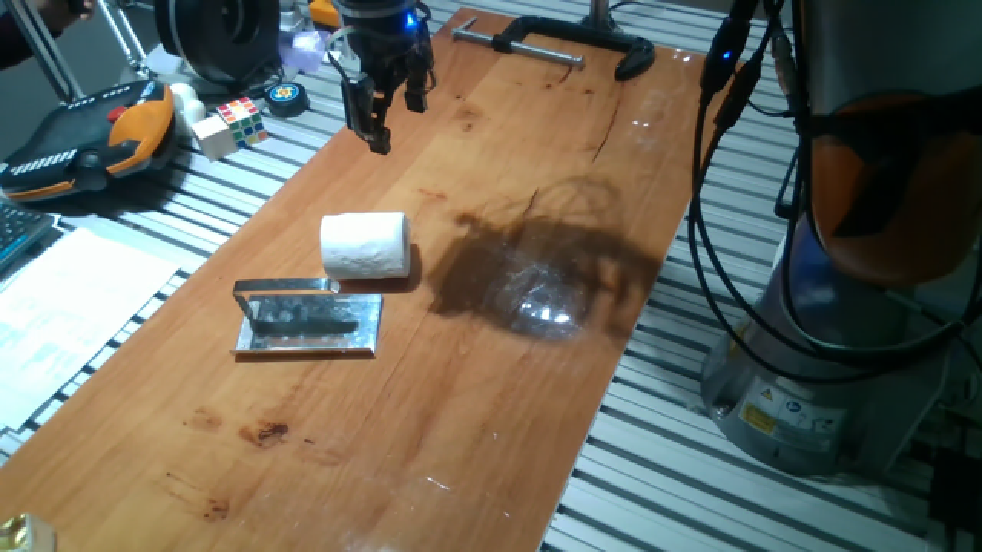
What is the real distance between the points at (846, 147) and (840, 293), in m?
0.118
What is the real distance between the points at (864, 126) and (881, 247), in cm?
8.5
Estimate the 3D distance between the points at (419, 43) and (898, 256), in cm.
54.0
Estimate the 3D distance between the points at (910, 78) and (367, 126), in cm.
50.1
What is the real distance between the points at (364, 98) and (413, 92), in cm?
12.7
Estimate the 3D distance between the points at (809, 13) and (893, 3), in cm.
5.8
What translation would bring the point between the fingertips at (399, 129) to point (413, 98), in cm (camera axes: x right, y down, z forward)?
1.5, -4.0, 1.5
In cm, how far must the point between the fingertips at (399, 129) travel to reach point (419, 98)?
4.6
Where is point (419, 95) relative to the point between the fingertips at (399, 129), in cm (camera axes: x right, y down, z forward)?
2.3, -4.2, 0.7
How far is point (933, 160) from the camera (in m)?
0.454
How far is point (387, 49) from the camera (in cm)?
71.8
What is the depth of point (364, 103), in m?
0.731
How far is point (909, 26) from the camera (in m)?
0.434
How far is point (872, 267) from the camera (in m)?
0.499
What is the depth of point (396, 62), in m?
0.764
